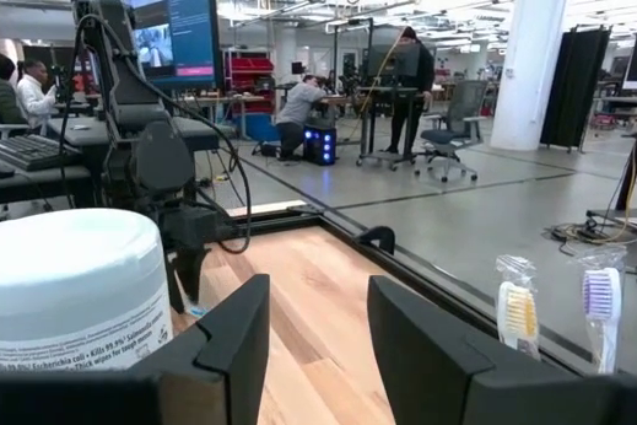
Input: What lateral correction lines the TCP up with the toothbrush located at (602, 290)?
Output: right 6.9 inches
Input: After going 2.7 inches forward, am I still short of the toothbrush located at (602, 290)? Return a boolean.
Output: true
Input: Tell me the up/down offset of the toothbrush located at (602, 290) relative to the end effector's line of sight in the wrist image.
Output: down 2.4 inches
